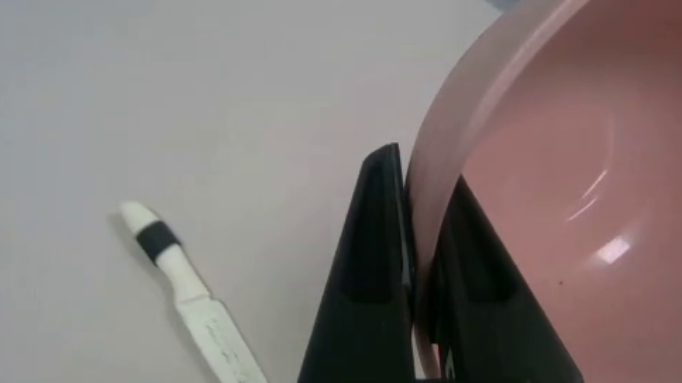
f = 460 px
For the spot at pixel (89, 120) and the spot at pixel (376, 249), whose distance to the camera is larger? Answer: the spot at pixel (89, 120)
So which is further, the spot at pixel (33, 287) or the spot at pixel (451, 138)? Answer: the spot at pixel (33, 287)
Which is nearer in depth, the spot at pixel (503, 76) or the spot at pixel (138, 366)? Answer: the spot at pixel (503, 76)
